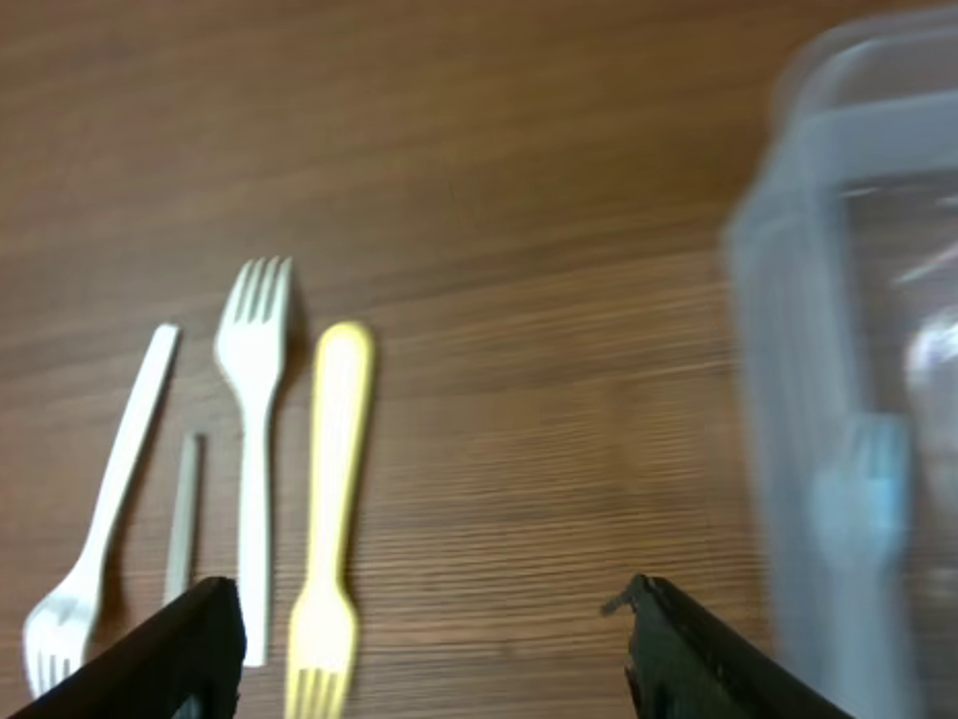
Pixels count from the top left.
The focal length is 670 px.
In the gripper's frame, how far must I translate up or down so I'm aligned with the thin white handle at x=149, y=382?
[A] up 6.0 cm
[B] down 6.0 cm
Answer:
[B]
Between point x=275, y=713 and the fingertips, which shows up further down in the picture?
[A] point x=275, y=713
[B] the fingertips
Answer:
[A]
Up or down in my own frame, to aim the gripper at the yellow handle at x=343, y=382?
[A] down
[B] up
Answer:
[A]
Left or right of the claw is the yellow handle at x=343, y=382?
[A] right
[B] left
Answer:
[B]
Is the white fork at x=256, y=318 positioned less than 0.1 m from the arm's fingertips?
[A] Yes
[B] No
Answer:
[B]
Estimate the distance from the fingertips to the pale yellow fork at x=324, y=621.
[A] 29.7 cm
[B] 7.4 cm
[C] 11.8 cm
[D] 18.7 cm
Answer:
[D]
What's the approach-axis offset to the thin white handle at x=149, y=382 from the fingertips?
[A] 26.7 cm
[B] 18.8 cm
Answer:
[B]
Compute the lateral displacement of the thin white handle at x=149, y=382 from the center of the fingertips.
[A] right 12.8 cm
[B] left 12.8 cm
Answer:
[B]
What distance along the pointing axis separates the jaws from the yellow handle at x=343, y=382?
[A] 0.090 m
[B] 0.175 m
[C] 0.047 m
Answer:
[B]
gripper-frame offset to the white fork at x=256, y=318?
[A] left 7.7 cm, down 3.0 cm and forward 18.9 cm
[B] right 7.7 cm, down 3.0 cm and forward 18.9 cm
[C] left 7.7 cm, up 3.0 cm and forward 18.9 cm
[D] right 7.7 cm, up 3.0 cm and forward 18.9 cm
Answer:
[A]
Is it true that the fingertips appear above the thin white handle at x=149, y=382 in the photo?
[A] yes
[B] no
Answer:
[B]
